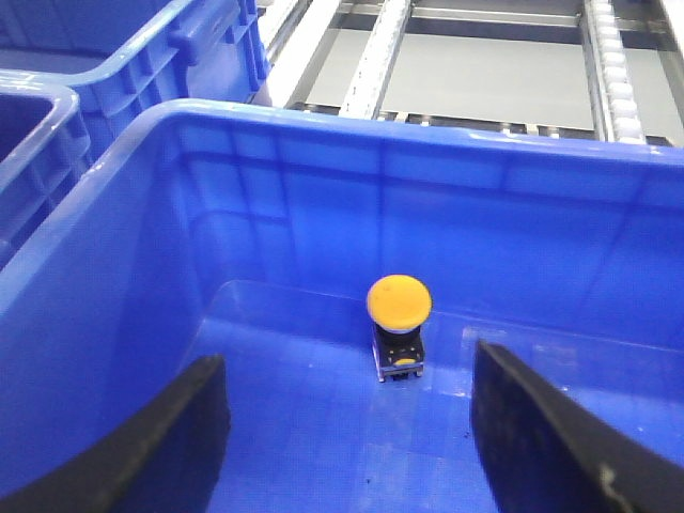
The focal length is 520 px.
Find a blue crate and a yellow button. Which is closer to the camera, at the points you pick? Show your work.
Blue crate: at (233, 230), depth: about 36.5 cm
Yellow button: at (400, 301), depth: about 30.2 cm
Comparison: 30.2 < 36.5
Closer to the camera: yellow button
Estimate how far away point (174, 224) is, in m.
0.331
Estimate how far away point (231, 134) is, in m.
0.302
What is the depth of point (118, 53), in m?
0.348
